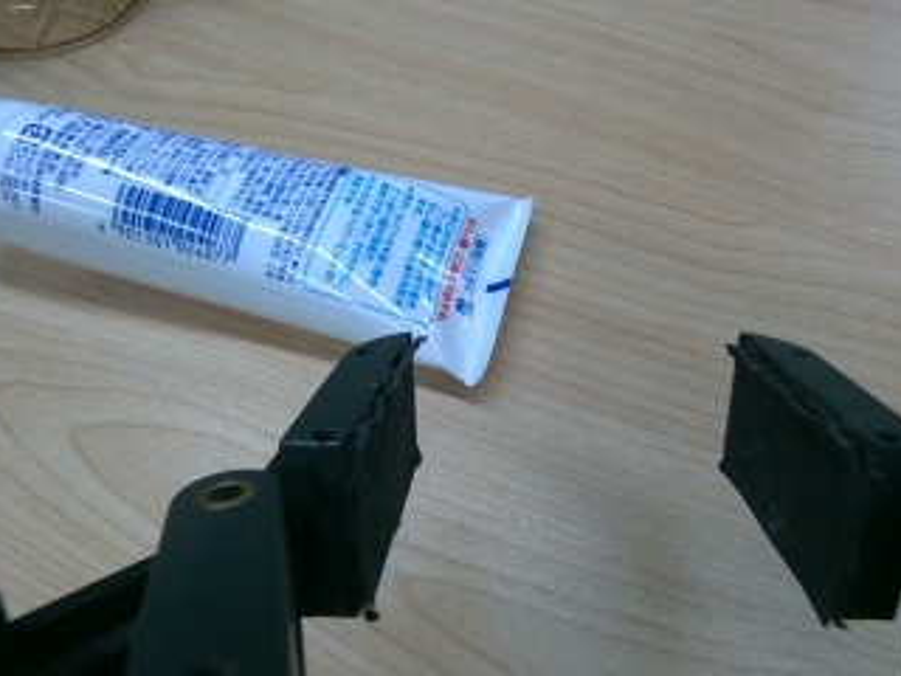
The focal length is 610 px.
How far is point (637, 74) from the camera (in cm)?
22.2
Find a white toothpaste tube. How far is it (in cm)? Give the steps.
Position in the image: (361, 254)
Edges: (200, 296), (230, 144)
Span in the image = √((230 - 200)² + (296 - 144)²) = 155 px
Real span ≈ 4.0 cm
Distance = focal length · real span / span in the image = 610 · 4.0 / 155 = 15.7 cm
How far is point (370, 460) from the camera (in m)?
0.075
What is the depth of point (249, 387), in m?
0.153
